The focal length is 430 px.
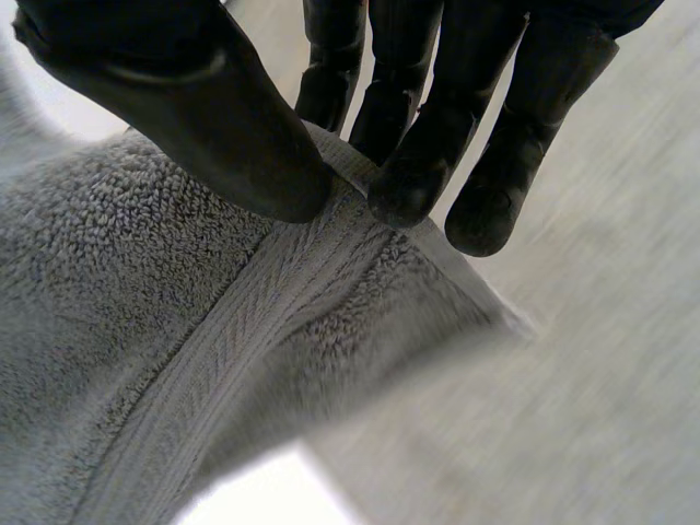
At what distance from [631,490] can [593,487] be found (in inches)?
1.71

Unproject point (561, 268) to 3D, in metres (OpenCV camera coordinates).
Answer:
(0.312, 0.014, 0.622)

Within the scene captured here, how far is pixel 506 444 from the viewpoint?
613 millimetres

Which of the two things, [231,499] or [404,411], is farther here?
[404,411]

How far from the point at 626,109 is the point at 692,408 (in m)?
0.415

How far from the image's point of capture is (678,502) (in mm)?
534

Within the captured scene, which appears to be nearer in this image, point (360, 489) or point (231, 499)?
point (231, 499)

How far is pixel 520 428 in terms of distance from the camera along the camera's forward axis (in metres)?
0.610

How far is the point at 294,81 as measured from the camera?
2.763 ft

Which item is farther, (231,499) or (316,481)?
(316,481)

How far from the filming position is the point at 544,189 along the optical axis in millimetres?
644

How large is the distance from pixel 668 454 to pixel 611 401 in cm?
8.4

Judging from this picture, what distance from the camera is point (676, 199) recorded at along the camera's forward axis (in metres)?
0.580

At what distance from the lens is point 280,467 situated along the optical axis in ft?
2.073

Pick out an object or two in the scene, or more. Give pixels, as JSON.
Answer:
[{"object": "flat woven band", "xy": [230, 351]}, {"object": "cloth", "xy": [100, 283]}]

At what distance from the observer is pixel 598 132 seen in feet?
2.056

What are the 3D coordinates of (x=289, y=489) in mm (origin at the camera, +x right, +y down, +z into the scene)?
(-81, 327, 608)

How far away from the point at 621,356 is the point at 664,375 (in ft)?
0.172
